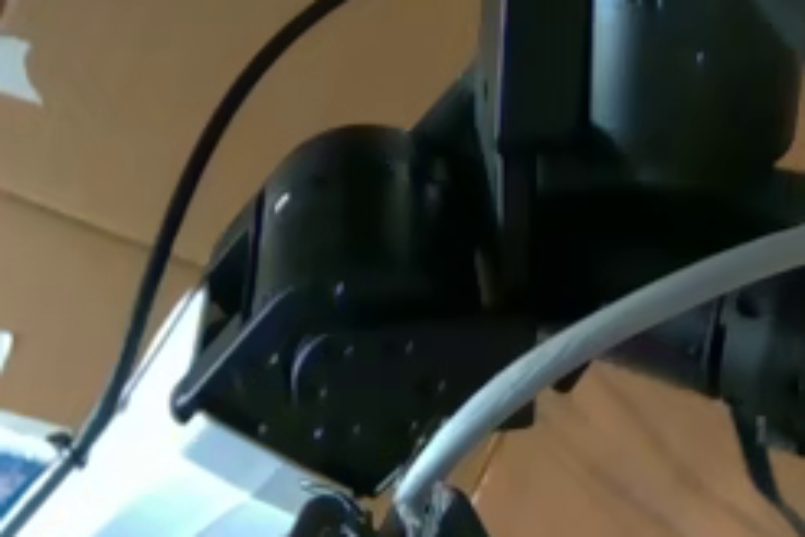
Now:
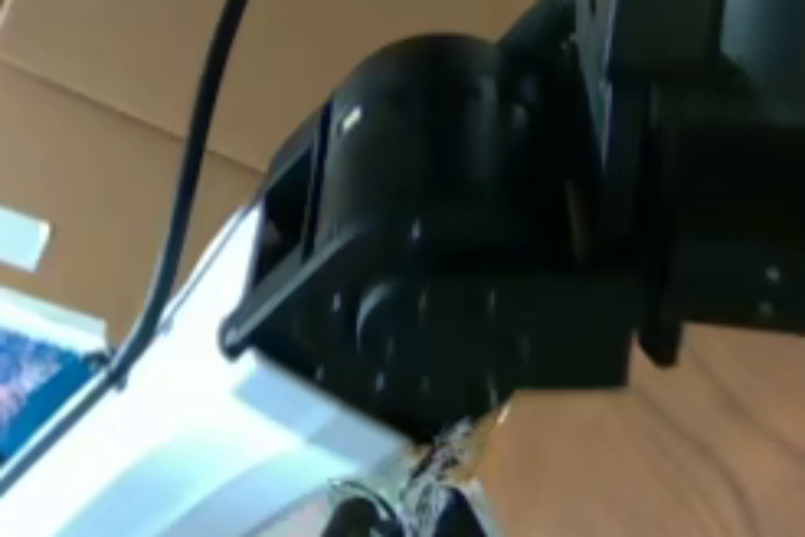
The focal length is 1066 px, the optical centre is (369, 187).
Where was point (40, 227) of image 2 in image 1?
[2, 337]
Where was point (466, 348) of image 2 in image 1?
moved
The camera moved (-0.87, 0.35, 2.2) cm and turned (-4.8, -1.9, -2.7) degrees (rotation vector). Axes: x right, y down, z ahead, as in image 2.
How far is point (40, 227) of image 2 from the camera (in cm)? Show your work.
Match in image 1: (2, 337)
Lens distortion: small
Without the rotation = (2, 337) rotated by (4.8, 1.9, 2.7) degrees = (39, 229)
Shift in y = 229 - 227 = 2 px, too small to triangulate
Estimated depth: about 98.2 cm
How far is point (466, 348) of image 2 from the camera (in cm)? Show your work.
Match in image 1: it moved, so can't triangulate
Estimated depth: about 20.7 cm
